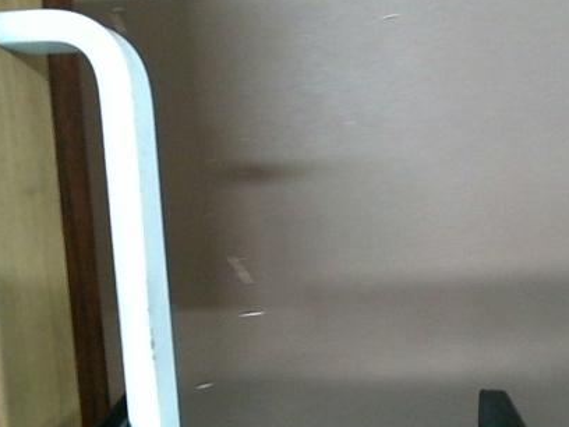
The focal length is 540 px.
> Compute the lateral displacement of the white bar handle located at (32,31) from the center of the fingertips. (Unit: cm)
6.6 centimeters left
